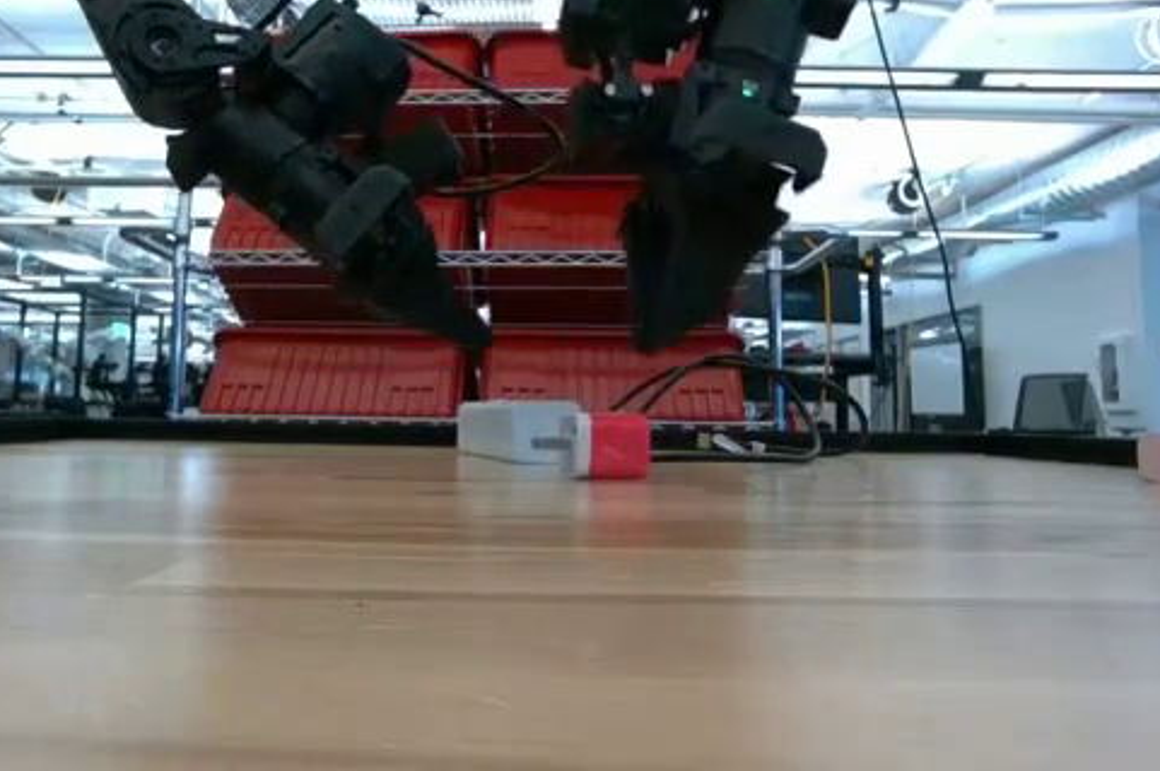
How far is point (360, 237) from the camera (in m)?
0.381
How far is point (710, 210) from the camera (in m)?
0.372
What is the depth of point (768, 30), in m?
0.405
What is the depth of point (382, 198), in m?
0.384
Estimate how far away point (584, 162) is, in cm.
43.3
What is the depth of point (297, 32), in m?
0.484
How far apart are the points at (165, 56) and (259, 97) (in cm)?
5.5
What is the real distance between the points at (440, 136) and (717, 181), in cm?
17.6
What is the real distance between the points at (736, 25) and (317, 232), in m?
0.239
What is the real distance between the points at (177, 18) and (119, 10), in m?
0.031
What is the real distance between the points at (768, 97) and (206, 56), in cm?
30.5
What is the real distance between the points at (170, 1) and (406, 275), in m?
0.202
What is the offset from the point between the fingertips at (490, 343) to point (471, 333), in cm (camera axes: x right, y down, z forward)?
-1.1, -0.6, -0.8
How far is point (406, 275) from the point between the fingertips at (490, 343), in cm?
6.4
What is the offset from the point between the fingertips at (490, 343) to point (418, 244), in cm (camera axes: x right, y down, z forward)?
-4.0, -5.5, -3.2
